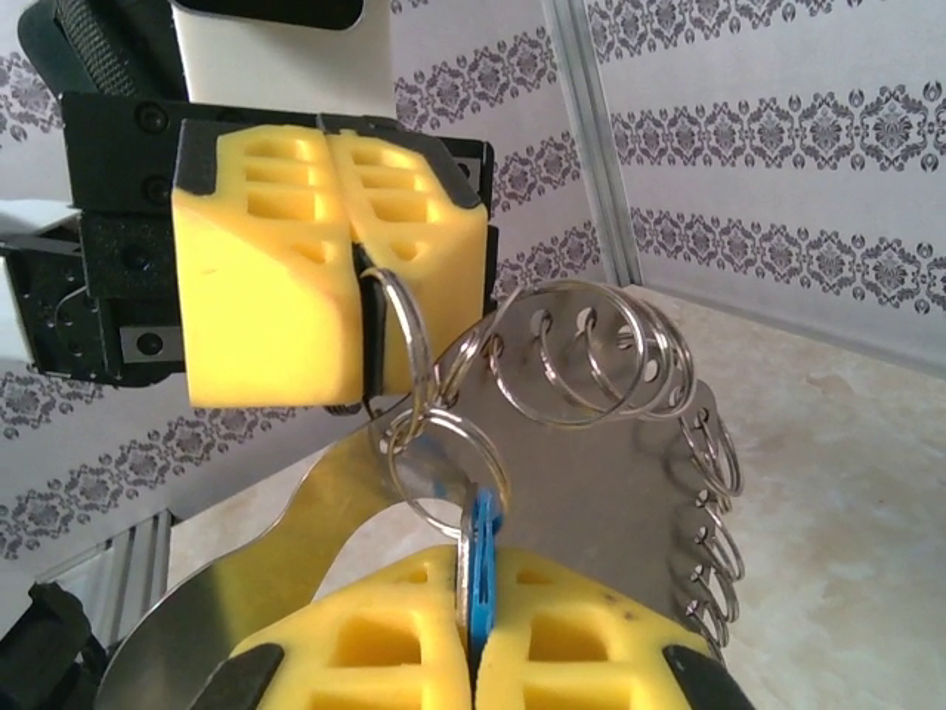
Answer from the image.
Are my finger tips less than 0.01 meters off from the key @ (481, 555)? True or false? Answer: False.
